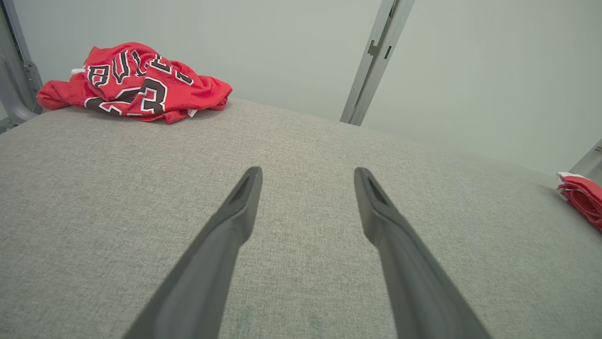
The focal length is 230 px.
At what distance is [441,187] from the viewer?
328 millimetres

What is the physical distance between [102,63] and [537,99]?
1.164m

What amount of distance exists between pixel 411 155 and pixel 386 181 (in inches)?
4.90

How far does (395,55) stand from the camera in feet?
2.157

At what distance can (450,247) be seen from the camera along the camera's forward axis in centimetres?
23.9

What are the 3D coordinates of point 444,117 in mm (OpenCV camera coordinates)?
(490, -152, 773)

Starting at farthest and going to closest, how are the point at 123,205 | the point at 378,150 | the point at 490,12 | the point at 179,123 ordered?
the point at 490,12
the point at 378,150
the point at 179,123
the point at 123,205

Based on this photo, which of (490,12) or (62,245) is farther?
(490,12)

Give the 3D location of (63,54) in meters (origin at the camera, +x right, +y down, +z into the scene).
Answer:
(-0.701, -0.319, 0.632)

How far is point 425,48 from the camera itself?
0.648m

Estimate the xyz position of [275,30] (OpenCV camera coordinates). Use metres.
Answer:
(-0.069, -0.360, 0.619)

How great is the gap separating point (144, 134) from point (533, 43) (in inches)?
39.52

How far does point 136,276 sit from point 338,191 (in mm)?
200

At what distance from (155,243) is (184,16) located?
0.645 metres

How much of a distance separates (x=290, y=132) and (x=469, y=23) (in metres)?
0.641

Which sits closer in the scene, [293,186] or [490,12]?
[293,186]

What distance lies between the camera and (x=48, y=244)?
15.7 cm

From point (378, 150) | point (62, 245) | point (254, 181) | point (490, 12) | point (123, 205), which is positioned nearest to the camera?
point (254, 181)

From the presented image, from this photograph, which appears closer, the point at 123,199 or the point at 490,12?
the point at 123,199

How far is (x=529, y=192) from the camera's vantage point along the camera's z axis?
0.402 metres

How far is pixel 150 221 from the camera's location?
18.9 cm

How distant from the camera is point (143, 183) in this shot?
218 mm

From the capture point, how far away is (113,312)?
13.9 centimetres
